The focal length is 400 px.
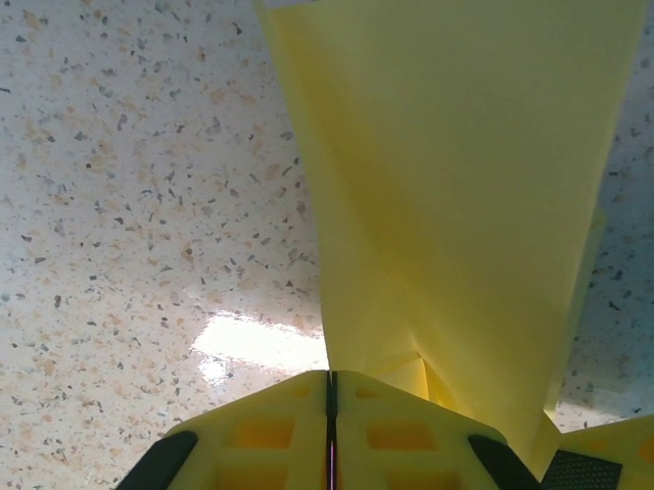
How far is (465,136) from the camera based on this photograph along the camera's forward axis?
114 millimetres

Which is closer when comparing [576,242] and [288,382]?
[288,382]

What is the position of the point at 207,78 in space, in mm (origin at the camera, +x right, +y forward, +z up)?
(-34, 113, 47)

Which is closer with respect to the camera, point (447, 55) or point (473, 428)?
point (473, 428)

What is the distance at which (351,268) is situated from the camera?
122 millimetres

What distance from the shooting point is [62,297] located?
128 millimetres

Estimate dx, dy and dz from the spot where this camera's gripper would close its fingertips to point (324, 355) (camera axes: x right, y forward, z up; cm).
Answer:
(-0.2, 3.8, -0.2)

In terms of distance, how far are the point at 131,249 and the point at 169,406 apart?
2.21 inches

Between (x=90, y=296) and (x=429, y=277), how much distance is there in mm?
109

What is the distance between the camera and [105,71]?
0.113 meters

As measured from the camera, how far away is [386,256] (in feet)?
0.405

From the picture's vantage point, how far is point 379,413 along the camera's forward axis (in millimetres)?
69

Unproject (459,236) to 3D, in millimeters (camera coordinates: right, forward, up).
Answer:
(40, 120, 2)

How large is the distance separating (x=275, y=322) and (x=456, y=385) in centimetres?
6.4

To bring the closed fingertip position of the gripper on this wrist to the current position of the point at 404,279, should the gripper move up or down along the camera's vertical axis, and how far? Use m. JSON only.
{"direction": "up", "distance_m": 0.023}

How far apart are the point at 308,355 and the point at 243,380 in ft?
0.078

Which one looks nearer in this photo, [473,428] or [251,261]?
[473,428]

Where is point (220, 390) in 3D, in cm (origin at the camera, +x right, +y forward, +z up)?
(-3.6, 13.4, -5.0)

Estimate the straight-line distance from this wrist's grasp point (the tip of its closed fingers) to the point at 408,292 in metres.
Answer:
0.045

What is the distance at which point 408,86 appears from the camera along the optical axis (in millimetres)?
111

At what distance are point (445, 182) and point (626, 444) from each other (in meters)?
0.080

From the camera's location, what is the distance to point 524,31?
10.8 centimetres

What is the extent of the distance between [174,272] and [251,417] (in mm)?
70

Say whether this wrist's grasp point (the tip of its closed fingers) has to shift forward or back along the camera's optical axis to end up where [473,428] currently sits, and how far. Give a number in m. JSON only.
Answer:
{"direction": "back", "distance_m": 0.030}

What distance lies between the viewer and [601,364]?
5.07 inches
